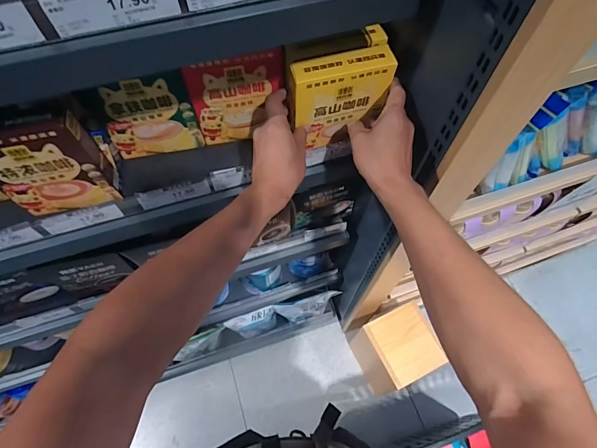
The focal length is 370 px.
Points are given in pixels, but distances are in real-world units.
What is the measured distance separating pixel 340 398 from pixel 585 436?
1.207 m

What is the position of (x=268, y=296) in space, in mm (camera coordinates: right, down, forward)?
(-90, 214, 1084)

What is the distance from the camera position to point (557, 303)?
1491 millimetres

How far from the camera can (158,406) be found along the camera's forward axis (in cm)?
129.5

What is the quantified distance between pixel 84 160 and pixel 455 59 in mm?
447

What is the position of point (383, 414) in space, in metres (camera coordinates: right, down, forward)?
(0.304, 0.681, 1.320)

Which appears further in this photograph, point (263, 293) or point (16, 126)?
point (263, 293)

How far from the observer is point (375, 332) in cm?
111.9

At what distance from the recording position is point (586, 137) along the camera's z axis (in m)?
0.639

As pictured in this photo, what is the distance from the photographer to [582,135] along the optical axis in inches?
24.86

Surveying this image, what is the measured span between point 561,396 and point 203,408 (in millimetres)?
1301

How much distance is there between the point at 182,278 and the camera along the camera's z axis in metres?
0.338

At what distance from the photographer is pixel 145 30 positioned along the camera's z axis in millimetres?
316

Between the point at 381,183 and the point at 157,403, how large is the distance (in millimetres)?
1257

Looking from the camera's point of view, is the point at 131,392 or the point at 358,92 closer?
the point at 131,392

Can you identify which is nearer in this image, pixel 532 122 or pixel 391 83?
pixel 532 122

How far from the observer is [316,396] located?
4.459 ft

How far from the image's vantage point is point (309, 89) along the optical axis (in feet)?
1.454

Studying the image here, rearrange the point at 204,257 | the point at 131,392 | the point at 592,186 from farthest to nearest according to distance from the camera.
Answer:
the point at 592,186 > the point at 204,257 > the point at 131,392

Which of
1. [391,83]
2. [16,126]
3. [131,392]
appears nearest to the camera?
[131,392]

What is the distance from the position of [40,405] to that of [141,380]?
0.069 metres

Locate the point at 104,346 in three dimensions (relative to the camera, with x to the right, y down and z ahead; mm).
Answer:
(-149, 94, 282)

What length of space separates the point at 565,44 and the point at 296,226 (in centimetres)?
58.3
